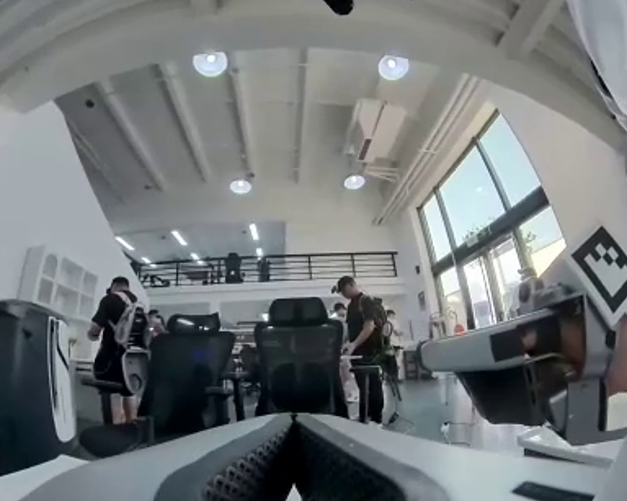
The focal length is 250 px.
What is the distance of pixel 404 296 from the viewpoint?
6.913 meters

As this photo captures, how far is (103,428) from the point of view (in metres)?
0.614

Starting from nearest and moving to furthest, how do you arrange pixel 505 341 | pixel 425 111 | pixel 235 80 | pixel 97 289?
pixel 505 341
pixel 97 289
pixel 235 80
pixel 425 111

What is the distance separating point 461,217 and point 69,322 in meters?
7.047

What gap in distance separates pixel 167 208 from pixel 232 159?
7.834ft

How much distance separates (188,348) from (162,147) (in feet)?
20.755

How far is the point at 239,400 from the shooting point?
3.035 feet

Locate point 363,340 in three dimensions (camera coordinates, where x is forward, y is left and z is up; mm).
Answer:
(2379, -523, -905)

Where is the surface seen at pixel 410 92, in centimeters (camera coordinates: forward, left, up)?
(484.9, -209.5, 343.7)

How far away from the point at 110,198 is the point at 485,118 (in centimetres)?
943.3

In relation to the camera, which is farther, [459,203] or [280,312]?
[459,203]

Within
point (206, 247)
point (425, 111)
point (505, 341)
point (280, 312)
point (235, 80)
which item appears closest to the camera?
point (505, 341)

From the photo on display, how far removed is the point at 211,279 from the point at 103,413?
237.08 inches

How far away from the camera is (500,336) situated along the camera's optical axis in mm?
140

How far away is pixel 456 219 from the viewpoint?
5.338 meters

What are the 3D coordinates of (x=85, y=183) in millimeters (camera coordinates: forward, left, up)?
(2587, 3072, 1065)

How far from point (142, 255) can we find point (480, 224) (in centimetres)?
895.5

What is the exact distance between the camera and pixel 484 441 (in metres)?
1.383

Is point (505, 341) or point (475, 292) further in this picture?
point (475, 292)

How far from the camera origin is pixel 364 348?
238.3 cm

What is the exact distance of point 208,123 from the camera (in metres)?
5.593

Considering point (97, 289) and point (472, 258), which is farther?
point (472, 258)

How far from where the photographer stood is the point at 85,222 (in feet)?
8.356
